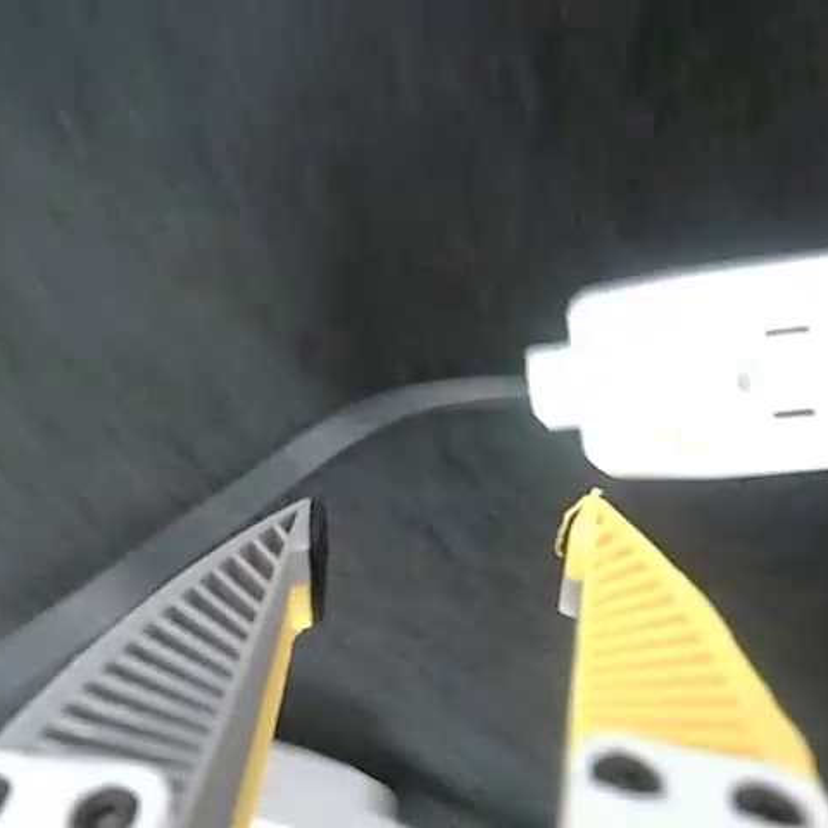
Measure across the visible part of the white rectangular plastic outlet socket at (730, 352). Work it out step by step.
True span ≈ 3.3 cm
Edges: (723, 265), (740, 476)
Apparent span = √((740 - 723)² + (476 - 265)²) = 212 px
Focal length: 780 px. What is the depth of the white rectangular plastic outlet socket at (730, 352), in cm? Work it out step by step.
Depth = focal length × true span / apparent span = 780 × 3.3 / 212 = 12.1 cm
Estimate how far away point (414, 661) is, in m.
0.16
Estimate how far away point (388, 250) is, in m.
0.15
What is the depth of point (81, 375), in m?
0.17
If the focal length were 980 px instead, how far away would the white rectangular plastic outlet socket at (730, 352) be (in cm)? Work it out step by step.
Depth = focal length × true span / apparent span = 980 × 3.3 / 212 = 15.3 cm
